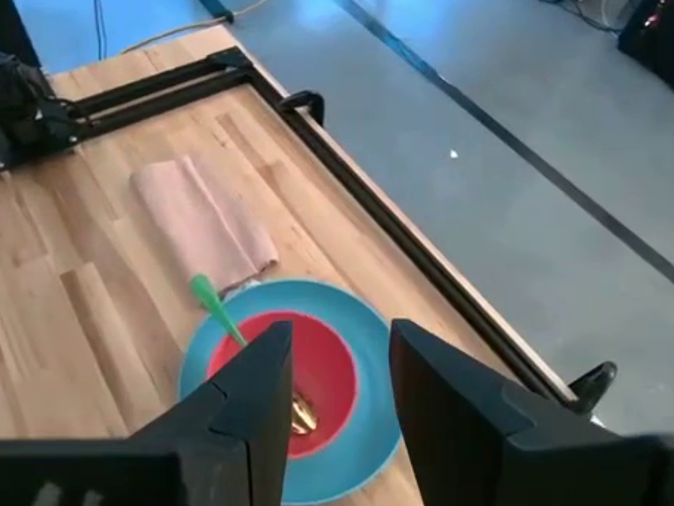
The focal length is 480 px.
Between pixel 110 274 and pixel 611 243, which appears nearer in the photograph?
pixel 110 274

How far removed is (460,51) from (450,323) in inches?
93.89

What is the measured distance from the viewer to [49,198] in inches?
26.21

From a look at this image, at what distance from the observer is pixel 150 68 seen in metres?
0.842

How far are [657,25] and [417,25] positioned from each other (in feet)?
3.916

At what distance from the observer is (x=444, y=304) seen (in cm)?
64.2

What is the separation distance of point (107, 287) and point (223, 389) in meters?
0.594

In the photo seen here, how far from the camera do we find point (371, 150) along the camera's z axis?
210.6 centimetres

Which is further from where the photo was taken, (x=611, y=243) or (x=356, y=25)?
(x=356, y=25)

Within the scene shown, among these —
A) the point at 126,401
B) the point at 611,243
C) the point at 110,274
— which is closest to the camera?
the point at 126,401

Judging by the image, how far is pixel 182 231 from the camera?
64.1 cm

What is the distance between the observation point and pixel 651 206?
2.078 metres

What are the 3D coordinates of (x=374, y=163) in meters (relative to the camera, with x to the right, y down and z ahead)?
(0.155, -0.378, 2.063)

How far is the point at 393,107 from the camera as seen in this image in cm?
229.6

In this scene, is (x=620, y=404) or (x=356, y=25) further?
(x=356, y=25)

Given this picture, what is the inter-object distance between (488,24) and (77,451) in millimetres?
3215

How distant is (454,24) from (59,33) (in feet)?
7.014

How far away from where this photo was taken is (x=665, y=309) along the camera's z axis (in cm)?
177.5

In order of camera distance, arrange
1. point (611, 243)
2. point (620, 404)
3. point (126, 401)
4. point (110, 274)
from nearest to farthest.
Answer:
point (126, 401) → point (110, 274) → point (620, 404) → point (611, 243)

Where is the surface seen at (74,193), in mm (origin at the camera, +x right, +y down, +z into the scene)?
(-385, -88, 678)

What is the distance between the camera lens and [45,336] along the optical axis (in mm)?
549

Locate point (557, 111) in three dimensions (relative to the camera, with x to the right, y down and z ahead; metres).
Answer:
(1.053, -0.677, 2.393)

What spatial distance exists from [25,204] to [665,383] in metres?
1.831
